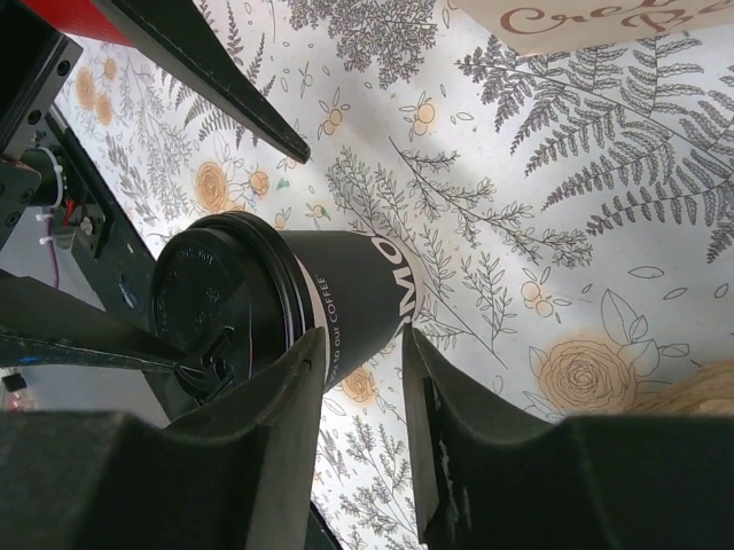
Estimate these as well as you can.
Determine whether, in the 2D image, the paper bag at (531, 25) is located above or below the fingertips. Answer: The paper bag at (531, 25) appears above the fingertips in the 2D image.
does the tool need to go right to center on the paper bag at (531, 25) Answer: Yes.
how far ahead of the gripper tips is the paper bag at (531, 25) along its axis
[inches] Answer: Still 3.4 inches.
